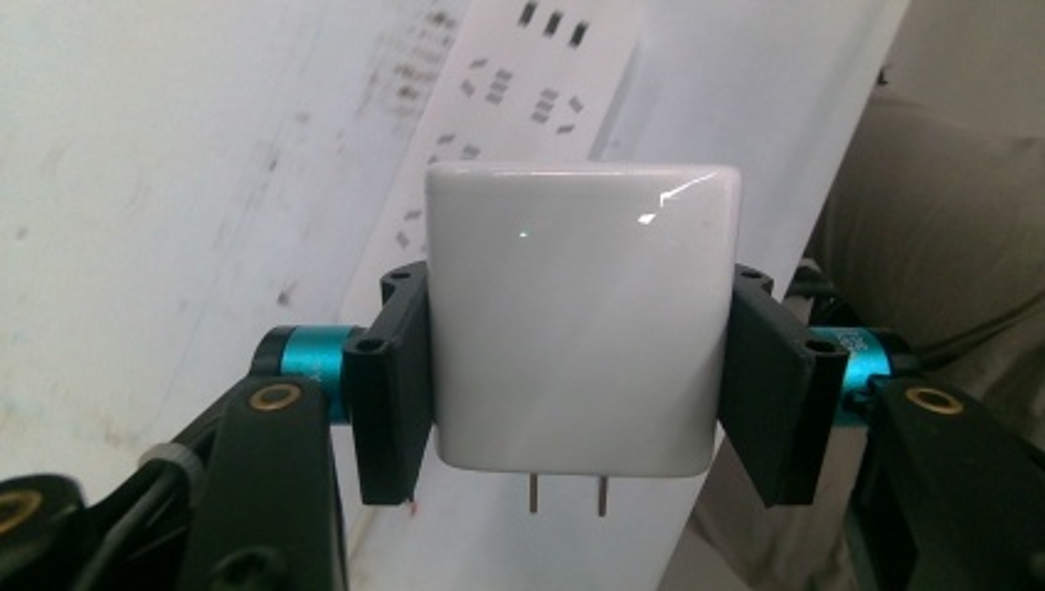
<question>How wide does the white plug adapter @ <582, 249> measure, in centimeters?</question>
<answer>5.0 centimeters</answer>
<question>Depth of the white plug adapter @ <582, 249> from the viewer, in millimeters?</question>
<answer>88 millimeters</answer>
